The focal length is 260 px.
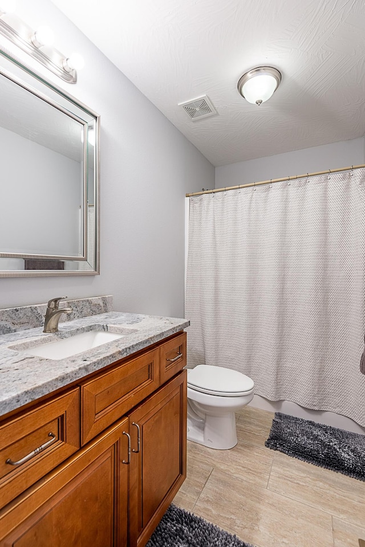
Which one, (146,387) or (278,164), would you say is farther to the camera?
(278,164)

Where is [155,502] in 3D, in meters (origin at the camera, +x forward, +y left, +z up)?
(1.02, 0.11, -0.91)

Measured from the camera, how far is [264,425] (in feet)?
6.17

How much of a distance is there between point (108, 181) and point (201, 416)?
162 centimetres

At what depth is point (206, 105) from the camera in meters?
1.85

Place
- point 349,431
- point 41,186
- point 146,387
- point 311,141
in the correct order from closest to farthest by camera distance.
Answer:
point 146,387
point 41,186
point 349,431
point 311,141

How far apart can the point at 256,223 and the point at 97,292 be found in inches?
54.3

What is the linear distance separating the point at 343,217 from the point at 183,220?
1243 millimetres

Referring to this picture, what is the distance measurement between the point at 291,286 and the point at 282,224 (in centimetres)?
49

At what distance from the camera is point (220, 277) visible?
2238 millimetres

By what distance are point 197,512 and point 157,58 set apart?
7.76 ft

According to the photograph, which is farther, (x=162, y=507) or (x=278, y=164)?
(x=278, y=164)

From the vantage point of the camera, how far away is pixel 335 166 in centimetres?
244

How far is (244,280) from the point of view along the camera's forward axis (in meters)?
2.14

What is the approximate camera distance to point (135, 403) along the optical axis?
0.89m

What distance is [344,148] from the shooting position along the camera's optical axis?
2371mm

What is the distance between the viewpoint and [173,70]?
1557 mm

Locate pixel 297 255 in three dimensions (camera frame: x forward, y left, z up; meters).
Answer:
(1.96, -0.88, 0.14)

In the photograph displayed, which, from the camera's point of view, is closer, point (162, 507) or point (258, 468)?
point (162, 507)

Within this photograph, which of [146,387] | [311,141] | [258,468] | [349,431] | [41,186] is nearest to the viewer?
[146,387]

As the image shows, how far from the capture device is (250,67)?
153 centimetres

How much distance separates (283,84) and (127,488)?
226cm

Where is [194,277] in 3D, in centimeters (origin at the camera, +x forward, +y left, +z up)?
(234, -11, -4)
